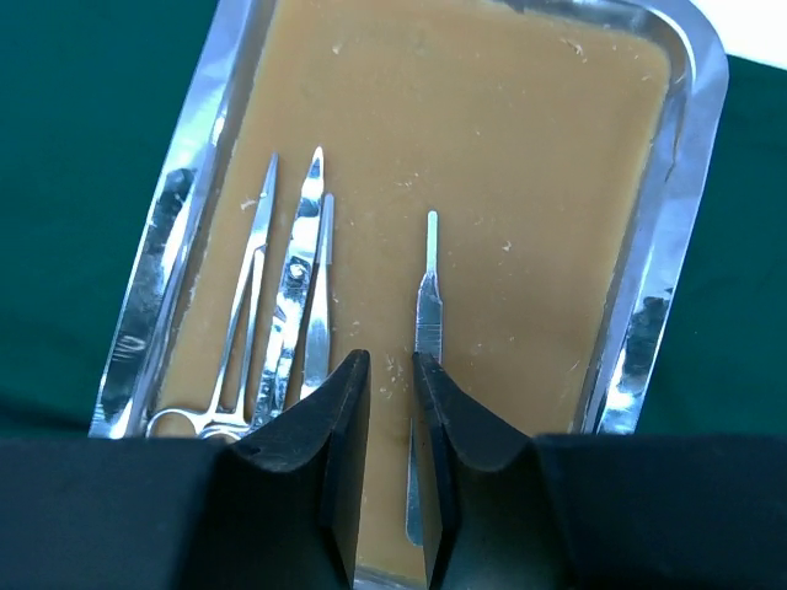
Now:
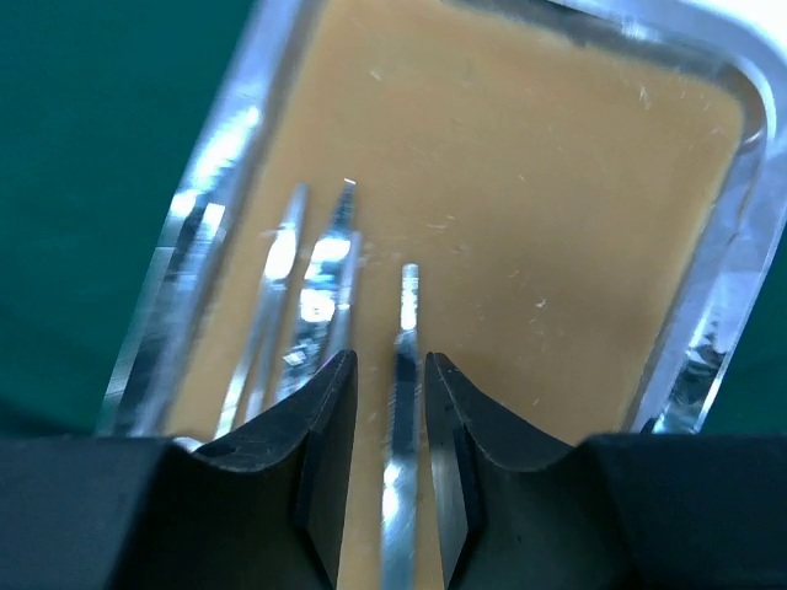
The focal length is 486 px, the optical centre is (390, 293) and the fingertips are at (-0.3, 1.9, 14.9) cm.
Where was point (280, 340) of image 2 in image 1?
[263, 307]
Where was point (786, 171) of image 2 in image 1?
[711, 104]
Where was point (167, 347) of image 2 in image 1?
[156, 321]
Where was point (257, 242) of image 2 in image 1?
[234, 213]
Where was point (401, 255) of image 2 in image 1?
[373, 213]
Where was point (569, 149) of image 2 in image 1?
[519, 104]
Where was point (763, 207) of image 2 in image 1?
[693, 137]
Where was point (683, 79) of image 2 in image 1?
[612, 34]
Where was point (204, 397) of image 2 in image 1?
[195, 369]
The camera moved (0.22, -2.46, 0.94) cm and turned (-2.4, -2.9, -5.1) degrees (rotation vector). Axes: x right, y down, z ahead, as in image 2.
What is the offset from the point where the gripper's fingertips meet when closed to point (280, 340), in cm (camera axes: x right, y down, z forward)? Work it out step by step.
Same point in image 1: (263, 307)
Lens distortion: small
With the camera's turn undone = (263, 307) rotated by (2.4, 2.9, 5.1) degrees = (289, 276)
Shift in y = 276 - 340 = -64 px
Pixels from centre = 276 - 293 = -17 px
Depth = (focal length * move down - pixels from centre * move ahead) / shift = (486 * (-2.46) - (-17) * 0.94) / (-64) = (-1195.56 - (-15.98)) / (-64) = -1179.58 / (-64) = 18.4 cm
Right of the camera = (x - centre x) * depth / focal length = (280 - 390) * 18.4 / 486 = -4.2 cm
Down from the camera = (y - centre y) * depth / focal length = (340 - 293) * 18.4 / 486 = 1.8 cm
From the fingertips = (right, down, depth) - fingertips = (-4.2, 1.8, 18.4) - (-0.3, 1.9, 14.9) = (-3.9, -0.1, 3.5) cm
Between the fingers? no
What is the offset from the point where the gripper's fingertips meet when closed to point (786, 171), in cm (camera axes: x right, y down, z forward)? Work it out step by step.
Same point in image 1: (711, 104)
Lens distortion: small
With the camera's turn undone = (711, 104) rotated by (2.4, 2.9, 5.1) degrees = (771, 105)
Shift in y = 105 - 171 = -66 px
Pixels from centre = 105 - 293 = -188 px
Depth = (focal length * move down - pixels from centre * move ahead) / shift = (486 * (-2.46) - (-188) * 0.94) / (-66) = (-1195.56 - (-176.72)) / (-66) = -1018.84 / (-66) = 15.4 cm
Right of the camera ≈ 12.7 cm
Down from the camera ≈ -3.9 cm
From the fingertips = (right, down, depth) - fingertips = (12.7, -3.9, 15.4) - (-0.3, 1.9, 14.9) = (13.0, -5.8, 0.5) cm
Between the fingers? no
